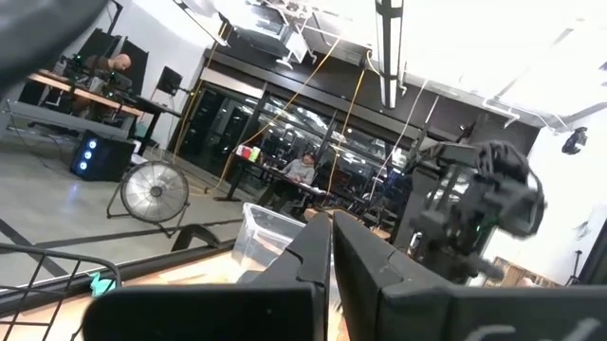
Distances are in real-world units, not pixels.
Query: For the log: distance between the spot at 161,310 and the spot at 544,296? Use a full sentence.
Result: A string stretched from the spot at 161,310 to the spot at 544,296 would measure 4.4cm.
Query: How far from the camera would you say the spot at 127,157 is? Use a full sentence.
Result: In camera coordinates, the spot at 127,157 has a depth of 333.4cm.
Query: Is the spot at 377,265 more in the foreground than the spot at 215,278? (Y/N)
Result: Y
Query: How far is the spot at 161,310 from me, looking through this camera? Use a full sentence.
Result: From the look of it, the spot at 161,310 is 3.5cm from the camera.
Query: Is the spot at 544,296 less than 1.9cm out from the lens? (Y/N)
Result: N
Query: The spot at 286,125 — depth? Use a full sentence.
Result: The spot at 286,125 is at a depth of 494.5cm.
